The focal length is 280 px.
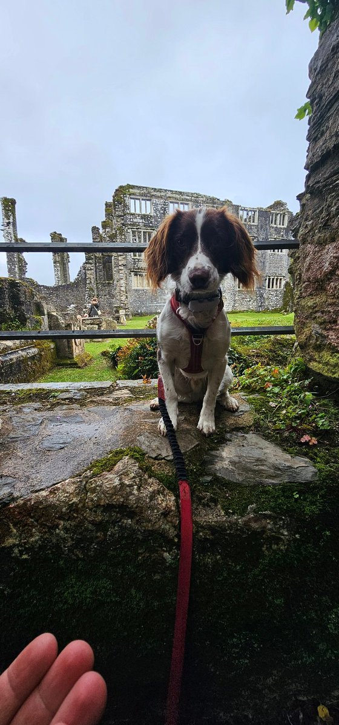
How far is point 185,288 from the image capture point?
4.85ft

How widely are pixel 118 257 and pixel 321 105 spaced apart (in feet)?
82.5

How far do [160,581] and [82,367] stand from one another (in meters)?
6.23

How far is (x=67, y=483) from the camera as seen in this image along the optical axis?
3.92ft

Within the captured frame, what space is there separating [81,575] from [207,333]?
4.04ft

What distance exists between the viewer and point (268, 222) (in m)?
31.7

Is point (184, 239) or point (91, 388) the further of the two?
point (91, 388)

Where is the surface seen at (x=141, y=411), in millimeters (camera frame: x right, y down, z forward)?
(-185, 327, 1902)

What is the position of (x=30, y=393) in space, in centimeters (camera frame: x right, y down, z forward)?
(-112, 25, 229)

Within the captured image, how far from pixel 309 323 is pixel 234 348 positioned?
233 centimetres

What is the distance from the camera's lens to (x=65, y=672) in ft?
2.83

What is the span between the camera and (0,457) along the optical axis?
4.64 ft

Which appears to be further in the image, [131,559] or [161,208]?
[161,208]

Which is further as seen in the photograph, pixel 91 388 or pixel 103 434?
pixel 91 388

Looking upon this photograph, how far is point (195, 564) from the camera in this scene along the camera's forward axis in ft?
3.40

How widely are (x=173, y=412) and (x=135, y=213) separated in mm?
28662

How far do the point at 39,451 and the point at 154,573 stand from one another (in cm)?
83

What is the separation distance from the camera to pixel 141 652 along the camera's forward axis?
1.03 metres

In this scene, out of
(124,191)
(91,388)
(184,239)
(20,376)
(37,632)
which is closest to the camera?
(37,632)

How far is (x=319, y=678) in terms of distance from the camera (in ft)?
3.68

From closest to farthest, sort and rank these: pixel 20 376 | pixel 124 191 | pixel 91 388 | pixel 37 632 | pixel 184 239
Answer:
pixel 37 632, pixel 184 239, pixel 91 388, pixel 20 376, pixel 124 191

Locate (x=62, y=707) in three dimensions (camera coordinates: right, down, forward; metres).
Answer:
(-0.30, 0.96, 0.79)

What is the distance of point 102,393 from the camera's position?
7.52 ft
